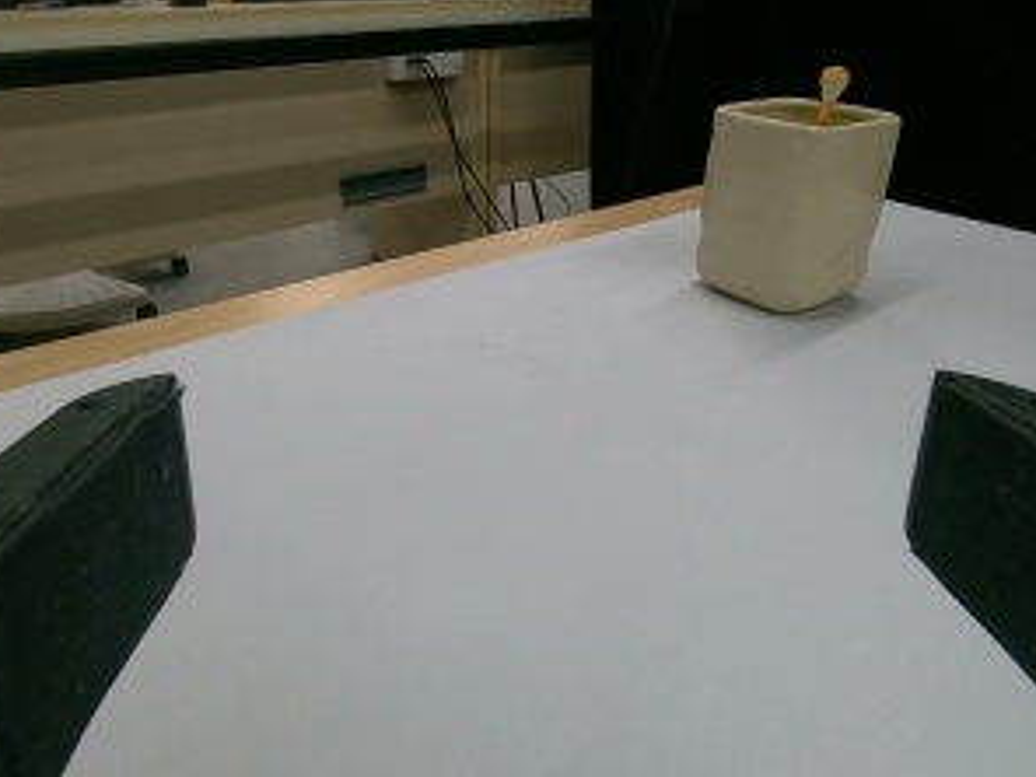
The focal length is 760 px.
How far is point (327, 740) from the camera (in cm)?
20.1
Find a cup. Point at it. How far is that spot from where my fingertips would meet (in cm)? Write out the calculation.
Where the fingertips would meet: pixel (531, 407), depth ≈ 11.4 cm
Cup: pixel (796, 173), depth ≈ 39.9 cm
Forward = object depth - fingertip depth = 39.9 - 11.4 = 28.5 cm
Right of the fingertips ≈ 16.4 cm
Down from the fingertips ≈ -10.5 cm
Total distance = √(forward² + right² + down²) = √(28.5² + 16.4² + (-10.5)²) = 34.5 cm
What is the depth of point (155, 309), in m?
1.863
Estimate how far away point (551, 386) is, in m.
0.370
